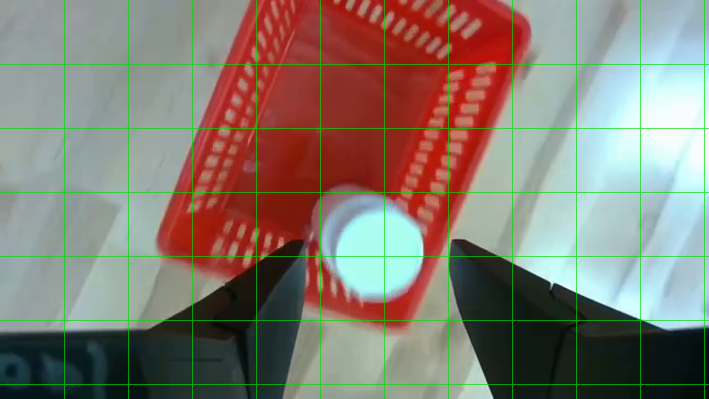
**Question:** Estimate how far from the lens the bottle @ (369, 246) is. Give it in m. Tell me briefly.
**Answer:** Depth: 0.136m.

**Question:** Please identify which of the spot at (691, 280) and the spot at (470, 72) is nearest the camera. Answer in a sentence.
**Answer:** I'd say the spot at (470, 72).

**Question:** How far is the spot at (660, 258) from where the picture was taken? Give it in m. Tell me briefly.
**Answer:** 0.266m.

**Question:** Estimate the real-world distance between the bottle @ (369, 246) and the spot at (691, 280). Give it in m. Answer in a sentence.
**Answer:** They're about 0.295m apart.

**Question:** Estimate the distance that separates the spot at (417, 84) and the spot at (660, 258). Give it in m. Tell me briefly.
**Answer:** ~0.231m

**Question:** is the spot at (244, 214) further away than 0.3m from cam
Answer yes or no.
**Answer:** No

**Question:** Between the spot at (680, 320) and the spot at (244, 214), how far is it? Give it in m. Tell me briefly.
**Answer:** Close to 0.332m.

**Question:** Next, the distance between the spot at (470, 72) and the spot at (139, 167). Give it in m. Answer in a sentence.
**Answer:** It's about 0.180m.

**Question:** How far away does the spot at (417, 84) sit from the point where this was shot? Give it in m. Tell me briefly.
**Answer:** 0.207m, roughly.

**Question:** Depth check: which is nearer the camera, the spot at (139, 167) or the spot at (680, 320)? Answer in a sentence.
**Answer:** The spot at (139, 167) sits closer.

